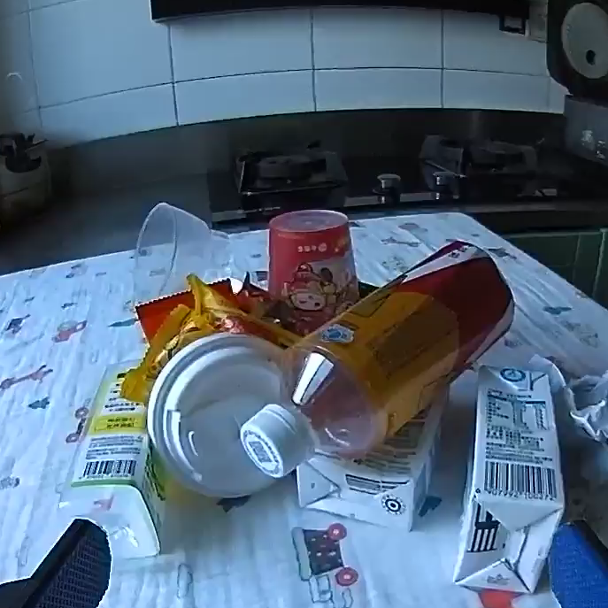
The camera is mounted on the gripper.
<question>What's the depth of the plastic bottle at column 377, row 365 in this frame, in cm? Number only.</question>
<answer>24.7</answer>
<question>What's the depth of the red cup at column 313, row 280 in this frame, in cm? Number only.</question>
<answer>36.9</answer>
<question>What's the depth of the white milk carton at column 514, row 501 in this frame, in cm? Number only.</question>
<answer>21.3</answer>
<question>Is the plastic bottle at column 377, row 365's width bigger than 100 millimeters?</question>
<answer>No.</answer>
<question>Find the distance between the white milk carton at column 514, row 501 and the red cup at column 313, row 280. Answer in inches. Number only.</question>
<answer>8.4</answer>
